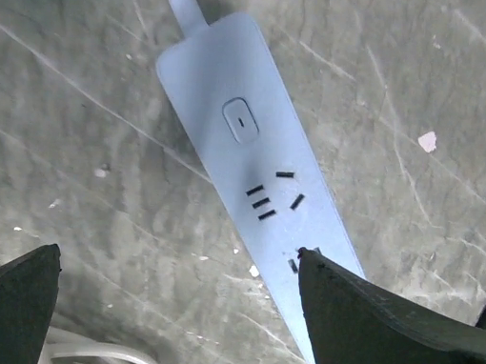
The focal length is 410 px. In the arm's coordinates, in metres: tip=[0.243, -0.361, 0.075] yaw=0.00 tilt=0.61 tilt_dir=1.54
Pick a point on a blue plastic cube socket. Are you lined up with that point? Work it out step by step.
Blue plastic cube socket: at (219, 75)
Where the gripper would land if lowered straight down: (180, 208)
Gap right in the picture ≈ 0.016 m
Gap up in the picture ≈ 0.063 m
Picture right, in the arm's axes = (cos(yaw), sin(yaw)) = (cos(0.00), sin(0.00)) = (1.000, 0.000)
Picture up, in the arm's axes = (-sin(yaw), cos(yaw)) = (0.000, 1.000)
Move = gap right × picture right + gap up × picture up = 0.016 × (1.000, 0.000) + 0.063 × (0.000, 1.000) = (0.016, 0.063) m
New position = tip + move = (0.243, -0.361) + (0.016, 0.063) = (0.259, -0.298) m
Length of the move = √(0.016² + 0.063²) = 0.065 m
Lined up (within 0.02 m)? 0.065 ≥ 0.02, so no
